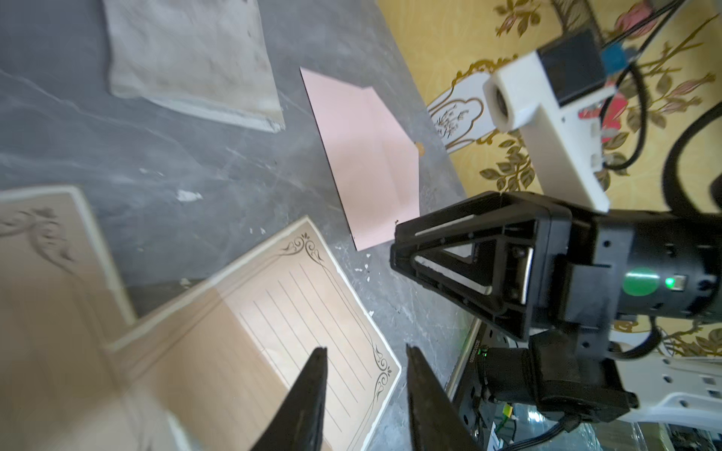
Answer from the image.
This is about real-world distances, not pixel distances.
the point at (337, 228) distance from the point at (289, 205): 57 mm
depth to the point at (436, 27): 553 mm
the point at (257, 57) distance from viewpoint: 261 mm
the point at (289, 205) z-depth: 241 mm
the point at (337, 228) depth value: 272 mm
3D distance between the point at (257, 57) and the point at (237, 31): 27 mm
